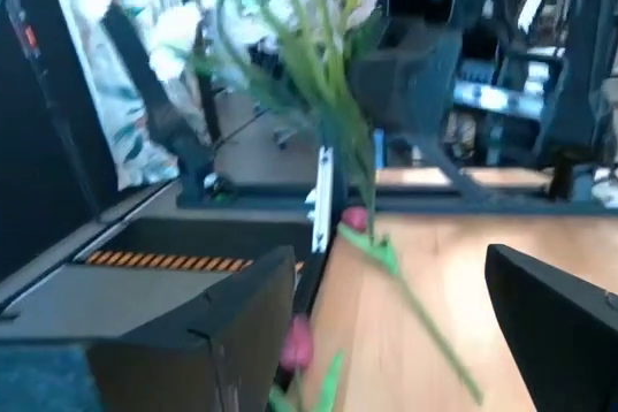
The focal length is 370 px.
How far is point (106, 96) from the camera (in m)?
2.45
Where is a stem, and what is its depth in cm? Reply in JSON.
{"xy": [445, 348], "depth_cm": 35.1}
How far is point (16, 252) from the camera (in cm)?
204.9
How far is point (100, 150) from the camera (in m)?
2.52
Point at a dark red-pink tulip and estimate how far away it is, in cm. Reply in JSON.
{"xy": [297, 355], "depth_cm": 33.2}
